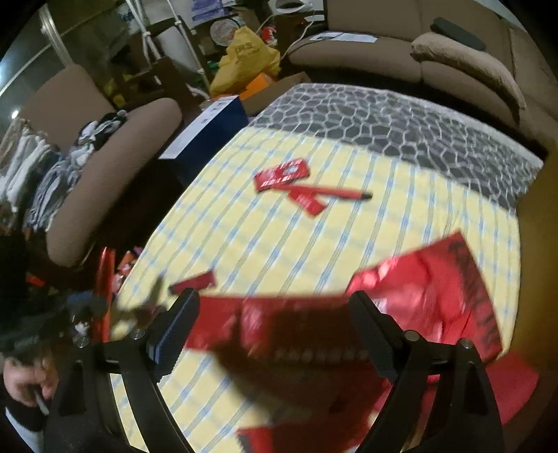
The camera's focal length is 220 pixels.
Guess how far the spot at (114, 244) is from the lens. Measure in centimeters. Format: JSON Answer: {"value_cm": 59.6}
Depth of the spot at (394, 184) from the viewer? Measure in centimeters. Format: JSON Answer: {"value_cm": 22.7}
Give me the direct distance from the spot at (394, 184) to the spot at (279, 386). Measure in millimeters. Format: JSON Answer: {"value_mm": 249}
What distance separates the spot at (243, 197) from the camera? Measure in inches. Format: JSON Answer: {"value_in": 10.6}
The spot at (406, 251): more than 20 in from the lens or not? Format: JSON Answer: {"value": false}
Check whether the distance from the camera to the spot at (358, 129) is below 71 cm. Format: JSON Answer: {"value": true}
